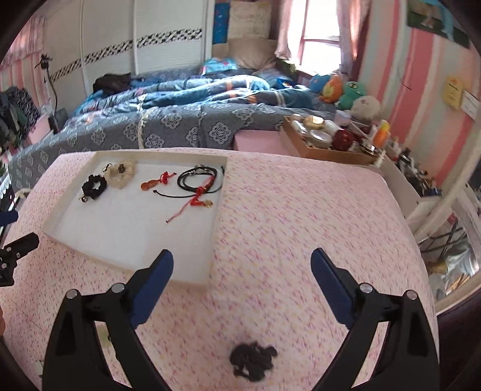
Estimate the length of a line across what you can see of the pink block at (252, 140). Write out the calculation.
Real size: about 17.4 cm
Opposite edges: (234, 139), (282, 143)
Size in the image = sqrt((282 - 234)^2 + (143 - 139)^2) = 48 px
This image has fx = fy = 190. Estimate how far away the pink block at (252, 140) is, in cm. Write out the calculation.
Distance from the camera = focal length * real size / size in the image = 190 * 17.4 / 48 = 68.9 cm
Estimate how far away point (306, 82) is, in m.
1.421
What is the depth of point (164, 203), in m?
0.294
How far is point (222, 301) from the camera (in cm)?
20.0
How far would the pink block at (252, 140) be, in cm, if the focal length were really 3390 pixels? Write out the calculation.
Distance from the camera = focal length * real size / size in the image = 3390 * 17.4 / 48 = 1228.9 cm
